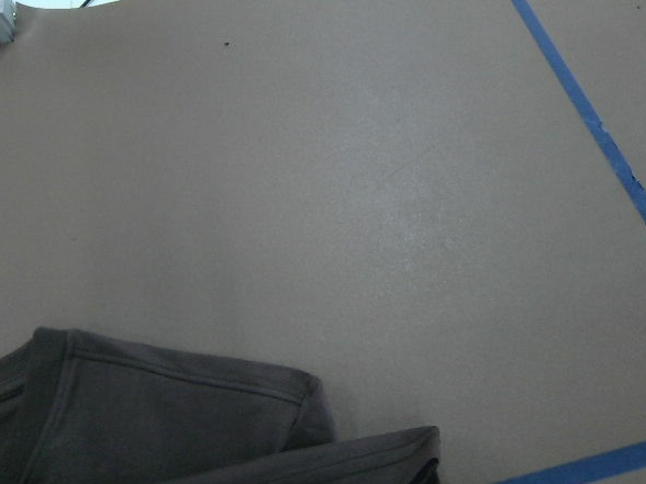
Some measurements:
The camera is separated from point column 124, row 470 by 9.7 inches.
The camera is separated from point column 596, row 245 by 10.8 inches.
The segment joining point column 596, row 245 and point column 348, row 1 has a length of 9.9 inches.
